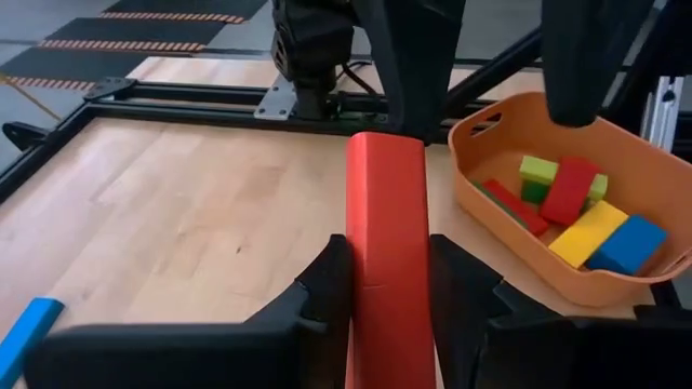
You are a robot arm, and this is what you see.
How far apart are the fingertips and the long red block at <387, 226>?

Estimated at 0.015 meters.

